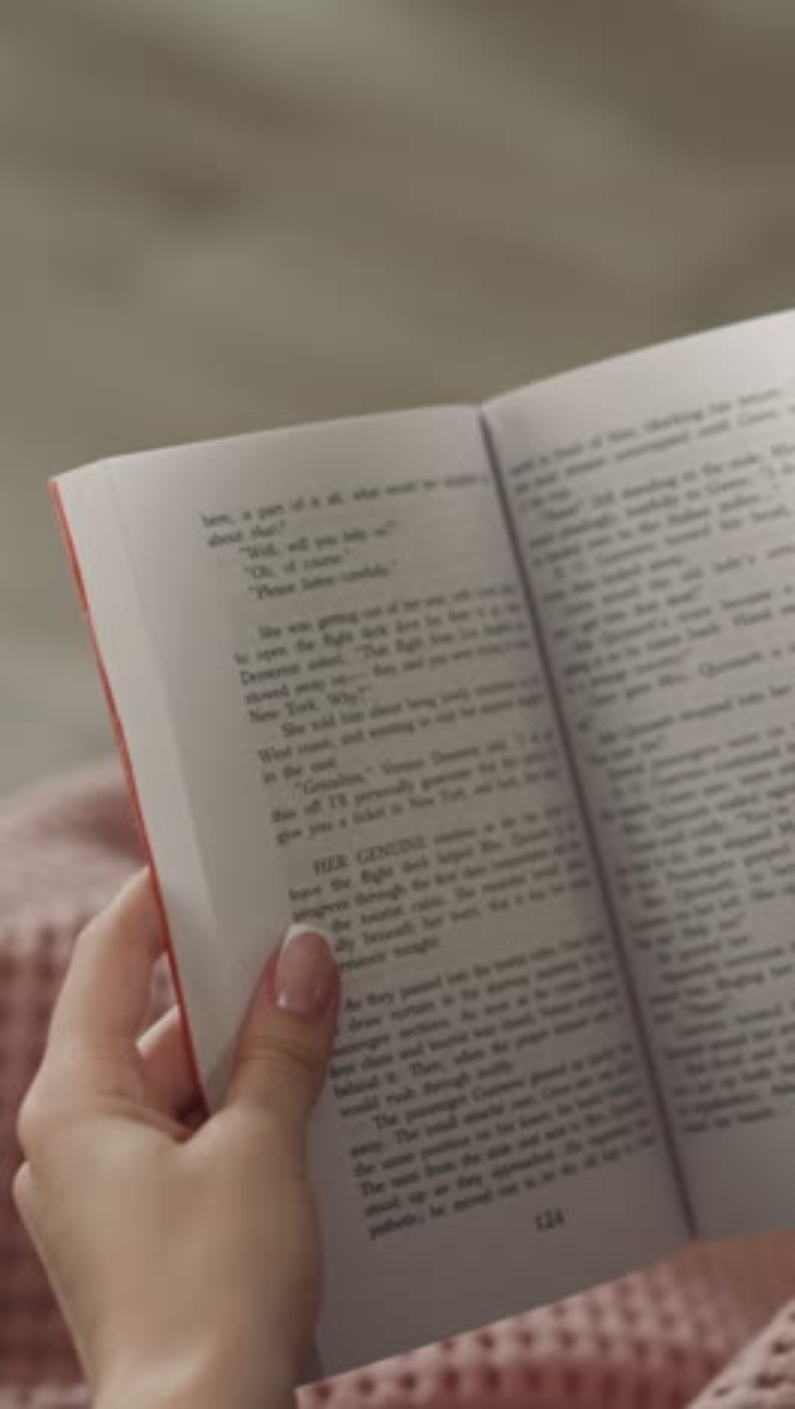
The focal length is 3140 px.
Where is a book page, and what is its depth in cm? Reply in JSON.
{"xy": [399, 862], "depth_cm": 59.7}
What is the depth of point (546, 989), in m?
0.610
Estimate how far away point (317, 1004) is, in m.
0.578
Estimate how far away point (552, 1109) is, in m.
0.606
